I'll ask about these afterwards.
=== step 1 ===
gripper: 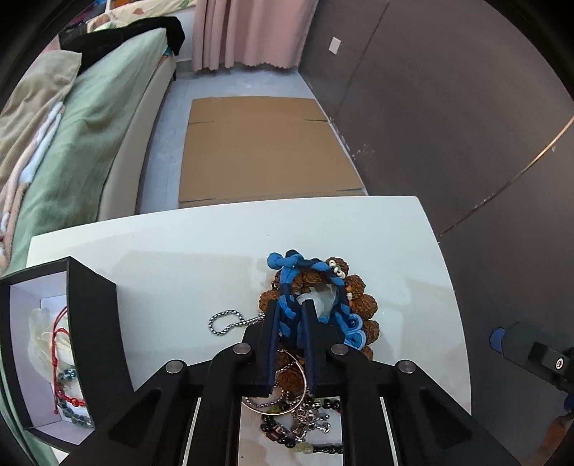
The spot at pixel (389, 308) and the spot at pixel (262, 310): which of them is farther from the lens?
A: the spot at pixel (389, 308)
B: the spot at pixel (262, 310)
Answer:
A
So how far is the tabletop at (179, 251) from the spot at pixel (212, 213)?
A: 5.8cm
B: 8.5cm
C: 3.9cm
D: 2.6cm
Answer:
C
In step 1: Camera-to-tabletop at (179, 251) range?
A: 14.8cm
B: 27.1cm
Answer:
A
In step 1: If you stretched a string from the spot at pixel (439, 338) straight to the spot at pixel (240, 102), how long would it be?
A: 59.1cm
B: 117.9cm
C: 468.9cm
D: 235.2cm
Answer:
B
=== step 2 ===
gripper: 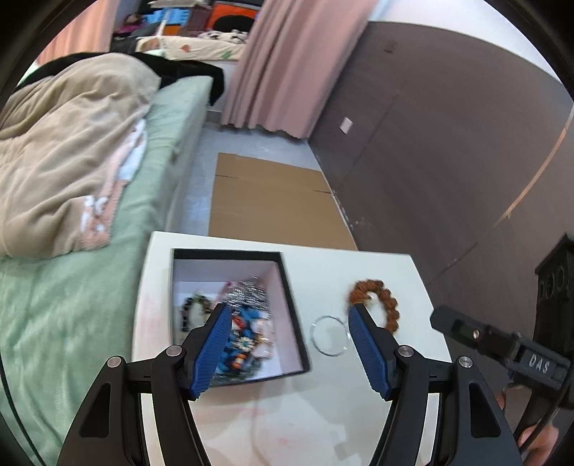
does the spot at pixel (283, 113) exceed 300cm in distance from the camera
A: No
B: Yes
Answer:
A
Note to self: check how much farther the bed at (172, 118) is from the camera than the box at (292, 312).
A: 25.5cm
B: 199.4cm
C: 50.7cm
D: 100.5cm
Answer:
A
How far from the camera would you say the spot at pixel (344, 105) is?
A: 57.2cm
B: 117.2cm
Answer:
B
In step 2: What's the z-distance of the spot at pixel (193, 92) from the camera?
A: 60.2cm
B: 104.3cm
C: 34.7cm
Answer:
A
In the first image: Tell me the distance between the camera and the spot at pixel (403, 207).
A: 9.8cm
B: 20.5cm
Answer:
B
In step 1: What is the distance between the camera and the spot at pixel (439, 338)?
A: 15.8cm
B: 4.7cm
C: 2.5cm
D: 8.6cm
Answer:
A
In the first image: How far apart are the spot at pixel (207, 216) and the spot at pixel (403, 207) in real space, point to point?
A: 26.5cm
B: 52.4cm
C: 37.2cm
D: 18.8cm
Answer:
D
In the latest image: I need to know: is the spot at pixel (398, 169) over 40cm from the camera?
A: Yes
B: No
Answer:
A
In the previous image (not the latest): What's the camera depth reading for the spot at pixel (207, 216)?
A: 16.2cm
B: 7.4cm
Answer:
A
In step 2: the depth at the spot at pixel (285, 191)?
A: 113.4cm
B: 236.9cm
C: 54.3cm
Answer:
A
